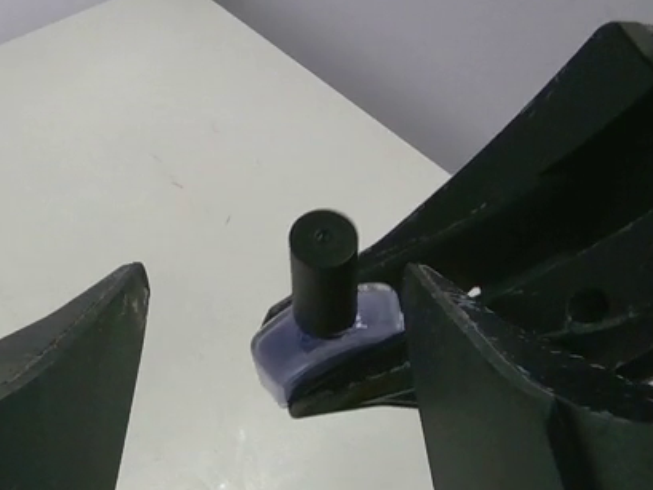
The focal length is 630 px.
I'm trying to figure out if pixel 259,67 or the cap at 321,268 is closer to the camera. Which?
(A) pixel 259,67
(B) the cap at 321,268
(B)
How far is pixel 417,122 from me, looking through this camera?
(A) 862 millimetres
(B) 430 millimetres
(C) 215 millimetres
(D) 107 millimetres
(A)
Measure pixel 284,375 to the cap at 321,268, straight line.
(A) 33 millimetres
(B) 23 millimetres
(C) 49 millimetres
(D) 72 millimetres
(C)
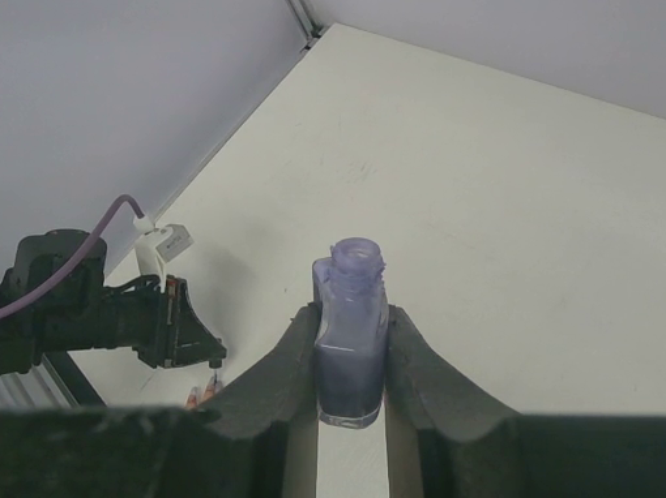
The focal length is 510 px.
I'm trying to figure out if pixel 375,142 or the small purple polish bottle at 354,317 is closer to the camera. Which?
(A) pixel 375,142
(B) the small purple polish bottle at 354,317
(B)
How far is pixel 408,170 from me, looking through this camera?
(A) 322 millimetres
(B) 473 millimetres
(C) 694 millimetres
(C)
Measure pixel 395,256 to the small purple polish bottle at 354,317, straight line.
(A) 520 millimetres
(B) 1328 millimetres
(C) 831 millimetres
(A)
